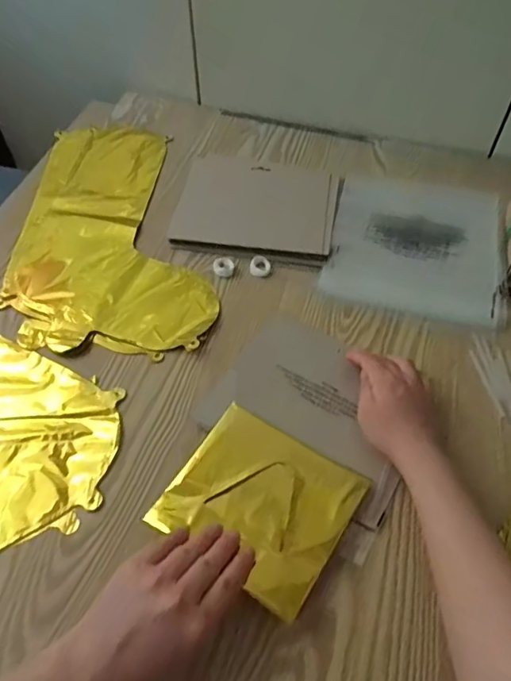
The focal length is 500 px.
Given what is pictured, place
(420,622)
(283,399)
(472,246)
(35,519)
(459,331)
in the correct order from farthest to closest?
(472,246) → (459,331) → (283,399) → (35,519) → (420,622)

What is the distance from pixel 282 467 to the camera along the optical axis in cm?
43.8

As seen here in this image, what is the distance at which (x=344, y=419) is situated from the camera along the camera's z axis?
470mm

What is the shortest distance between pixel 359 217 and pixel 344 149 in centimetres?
16.1

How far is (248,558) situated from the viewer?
0.383 metres

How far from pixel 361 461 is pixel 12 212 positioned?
54.6 cm

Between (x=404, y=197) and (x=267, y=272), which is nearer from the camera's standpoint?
(x=267, y=272)

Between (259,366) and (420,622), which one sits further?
(259,366)

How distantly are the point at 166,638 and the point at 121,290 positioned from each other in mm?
373

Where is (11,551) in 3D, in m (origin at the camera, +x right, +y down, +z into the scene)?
(-0.202, 0.175, 0.413)

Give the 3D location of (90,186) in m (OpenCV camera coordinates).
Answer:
(-0.233, -0.216, 0.700)

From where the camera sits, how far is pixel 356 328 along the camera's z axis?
1.810ft

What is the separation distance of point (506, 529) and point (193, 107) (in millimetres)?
738

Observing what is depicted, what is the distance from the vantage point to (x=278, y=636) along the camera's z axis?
373 millimetres

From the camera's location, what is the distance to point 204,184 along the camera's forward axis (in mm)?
681

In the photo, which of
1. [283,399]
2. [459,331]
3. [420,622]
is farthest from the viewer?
[459,331]

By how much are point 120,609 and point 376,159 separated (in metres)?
0.647

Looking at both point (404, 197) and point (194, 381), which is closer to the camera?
point (194, 381)

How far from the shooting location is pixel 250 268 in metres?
0.598

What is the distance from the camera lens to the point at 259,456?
44.5 cm

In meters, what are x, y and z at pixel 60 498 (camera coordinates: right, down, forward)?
(-0.169, 0.137, 0.433)

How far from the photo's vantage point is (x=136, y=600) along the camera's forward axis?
1.058ft

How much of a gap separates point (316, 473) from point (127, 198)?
467mm
